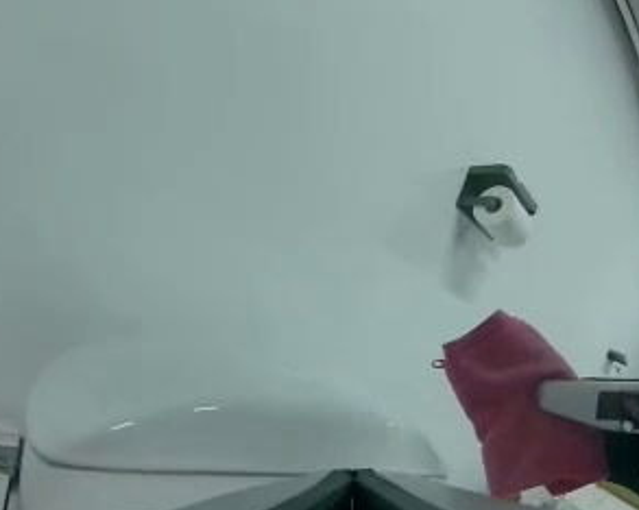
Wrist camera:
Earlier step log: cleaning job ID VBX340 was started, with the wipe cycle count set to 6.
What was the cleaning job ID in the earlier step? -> VBX340
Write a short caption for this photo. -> Robot gripper in a bathroom
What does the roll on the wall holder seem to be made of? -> Paper
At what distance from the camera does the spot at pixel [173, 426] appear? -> 167 mm
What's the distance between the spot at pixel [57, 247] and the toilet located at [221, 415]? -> 338 mm
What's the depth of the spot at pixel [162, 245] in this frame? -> 422 mm
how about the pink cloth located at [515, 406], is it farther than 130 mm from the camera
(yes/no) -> Yes
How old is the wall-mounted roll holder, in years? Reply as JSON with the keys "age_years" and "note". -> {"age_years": null, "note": "The photo can't show how old the holder is."}
